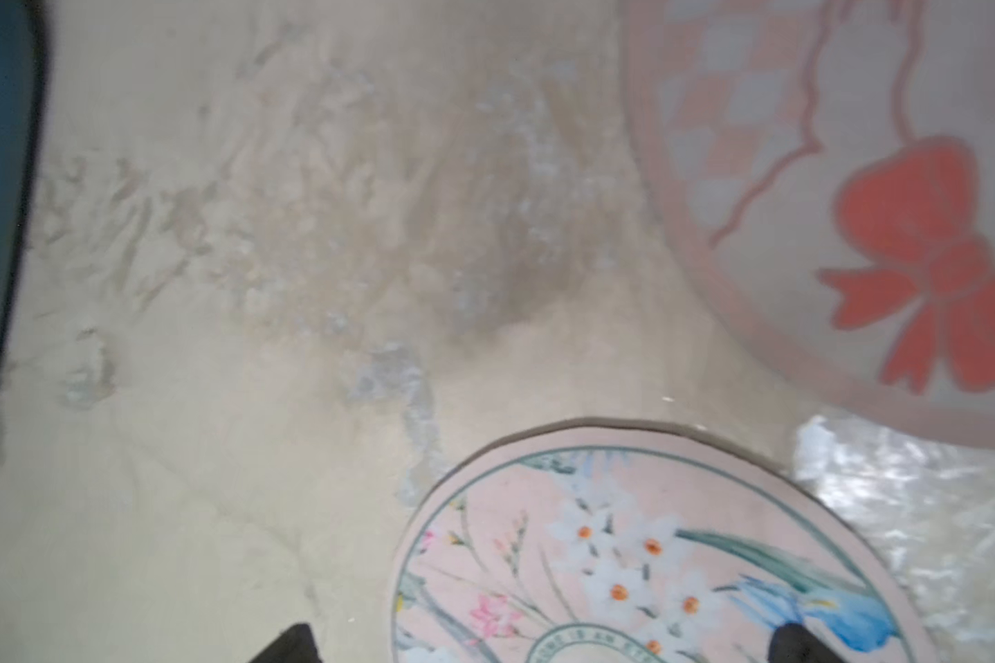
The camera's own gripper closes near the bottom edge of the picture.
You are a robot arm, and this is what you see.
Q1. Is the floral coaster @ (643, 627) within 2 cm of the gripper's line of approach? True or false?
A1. false

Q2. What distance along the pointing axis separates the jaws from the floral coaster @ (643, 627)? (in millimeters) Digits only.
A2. 40

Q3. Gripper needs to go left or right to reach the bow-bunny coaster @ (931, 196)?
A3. right

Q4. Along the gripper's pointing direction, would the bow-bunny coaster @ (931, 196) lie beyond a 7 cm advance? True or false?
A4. false

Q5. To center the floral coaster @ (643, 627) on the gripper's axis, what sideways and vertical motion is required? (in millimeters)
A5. right: 31; down: 41

